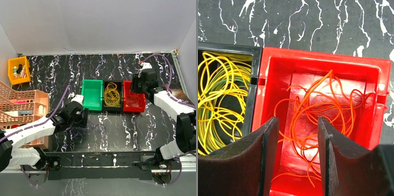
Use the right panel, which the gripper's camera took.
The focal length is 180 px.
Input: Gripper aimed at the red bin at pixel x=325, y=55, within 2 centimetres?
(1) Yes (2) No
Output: (2)
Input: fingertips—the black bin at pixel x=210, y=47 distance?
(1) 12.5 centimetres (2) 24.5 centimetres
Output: (1)
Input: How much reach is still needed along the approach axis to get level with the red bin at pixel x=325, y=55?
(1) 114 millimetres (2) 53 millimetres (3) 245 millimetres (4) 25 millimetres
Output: (2)
